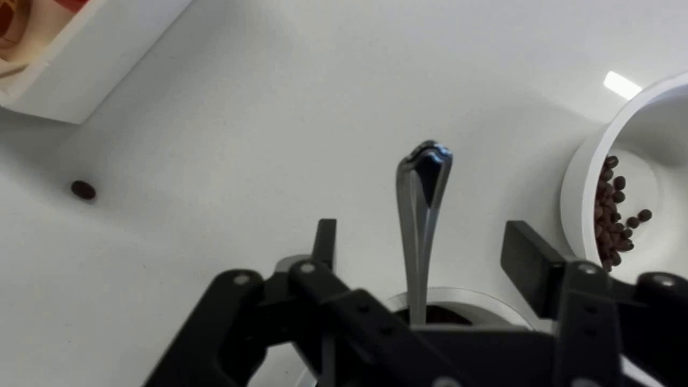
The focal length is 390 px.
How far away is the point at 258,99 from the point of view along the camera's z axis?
0.221 meters

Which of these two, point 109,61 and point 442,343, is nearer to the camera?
point 442,343

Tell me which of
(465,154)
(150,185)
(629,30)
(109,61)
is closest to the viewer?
(109,61)

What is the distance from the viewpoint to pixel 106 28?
0.160 meters

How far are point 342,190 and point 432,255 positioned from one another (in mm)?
72

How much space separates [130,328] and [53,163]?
95 millimetres

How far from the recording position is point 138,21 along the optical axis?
177 mm

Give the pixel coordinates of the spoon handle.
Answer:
(418, 237)

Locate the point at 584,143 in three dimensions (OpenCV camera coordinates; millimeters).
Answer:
(148, -32, 247)

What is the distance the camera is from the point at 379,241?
0.793 ft

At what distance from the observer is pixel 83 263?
0.679 ft

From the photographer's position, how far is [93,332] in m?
0.210

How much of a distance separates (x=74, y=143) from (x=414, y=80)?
189mm

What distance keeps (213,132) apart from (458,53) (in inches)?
6.10

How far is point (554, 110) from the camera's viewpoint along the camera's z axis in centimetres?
26.2

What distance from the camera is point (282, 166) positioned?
0.742 feet

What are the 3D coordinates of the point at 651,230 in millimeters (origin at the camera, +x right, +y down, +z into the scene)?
(217, 25, 281)

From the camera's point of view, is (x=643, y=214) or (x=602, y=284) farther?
(x=643, y=214)
